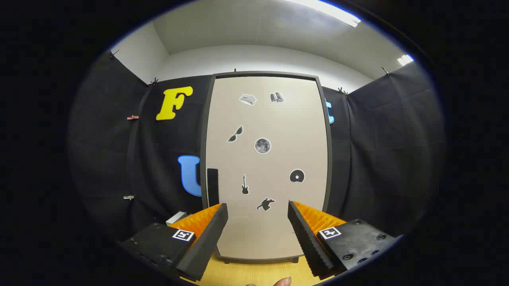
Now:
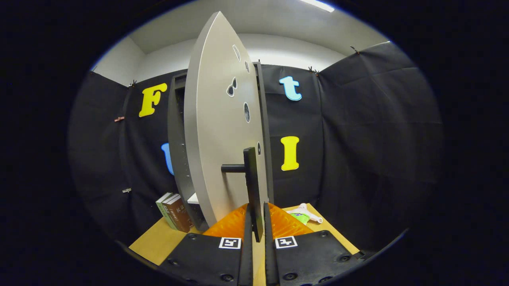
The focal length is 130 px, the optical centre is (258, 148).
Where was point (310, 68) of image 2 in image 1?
[340, 89]
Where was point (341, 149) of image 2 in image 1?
[366, 174]
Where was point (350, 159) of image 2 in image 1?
[373, 184]
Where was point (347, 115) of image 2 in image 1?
[375, 140]
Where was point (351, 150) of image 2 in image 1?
[375, 176]
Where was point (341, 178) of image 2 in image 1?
[362, 203]
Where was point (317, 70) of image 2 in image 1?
[346, 92]
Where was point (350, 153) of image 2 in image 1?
[374, 178]
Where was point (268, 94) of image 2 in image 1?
hidden
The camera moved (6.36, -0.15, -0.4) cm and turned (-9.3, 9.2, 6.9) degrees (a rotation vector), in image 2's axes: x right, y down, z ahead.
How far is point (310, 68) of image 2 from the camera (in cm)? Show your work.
In image 1: (340, 89)
Lens distortion: too large to triangulate
Depth ≈ 98.7 cm
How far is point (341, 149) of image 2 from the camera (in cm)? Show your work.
In image 1: (366, 174)
Lens distortion: too large to triangulate
Depth ≈ 89.9 cm
